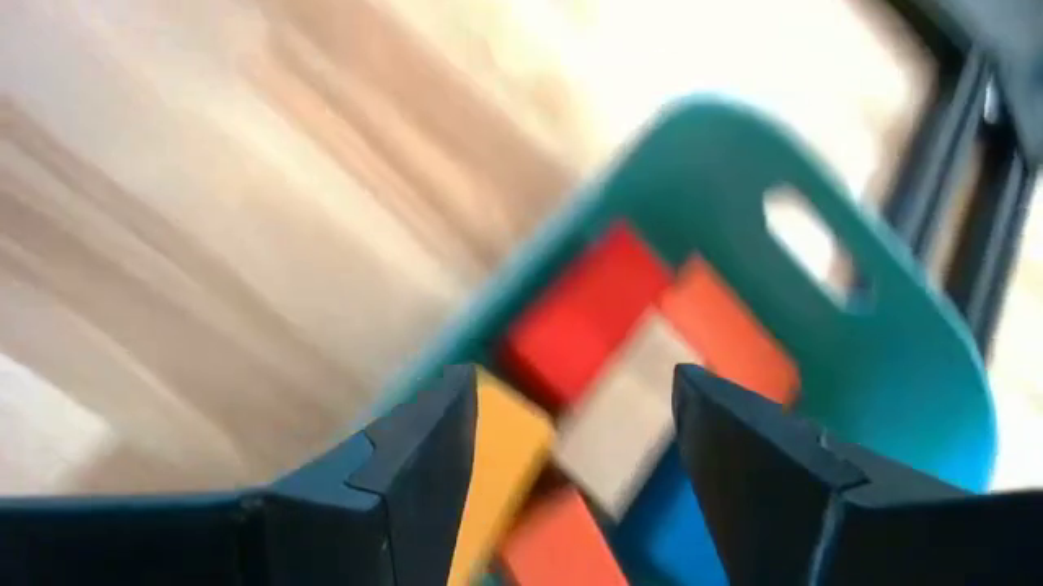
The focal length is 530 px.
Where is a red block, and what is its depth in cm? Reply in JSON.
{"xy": [571, 331], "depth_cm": 16.6}
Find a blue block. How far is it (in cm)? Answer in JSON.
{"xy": [660, 537], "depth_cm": 16.8}
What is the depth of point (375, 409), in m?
0.163
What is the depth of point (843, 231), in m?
0.164
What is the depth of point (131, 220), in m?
0.158
